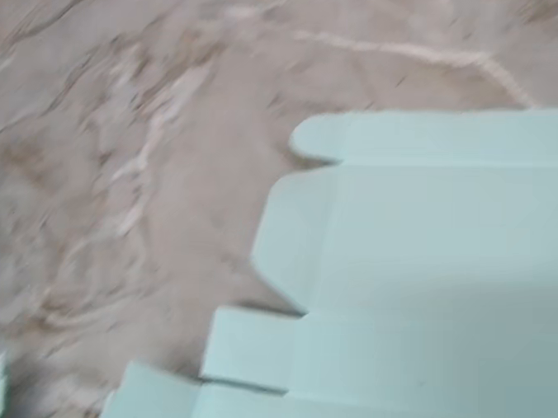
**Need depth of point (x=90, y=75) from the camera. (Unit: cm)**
47.4 centimetres.

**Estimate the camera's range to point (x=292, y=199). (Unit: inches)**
13.0 inches or so.

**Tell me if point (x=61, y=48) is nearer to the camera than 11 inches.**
no

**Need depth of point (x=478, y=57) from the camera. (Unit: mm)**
That's 366 millimetres.

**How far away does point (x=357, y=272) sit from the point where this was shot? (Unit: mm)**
About 296 millimetres.

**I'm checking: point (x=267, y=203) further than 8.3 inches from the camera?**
yes

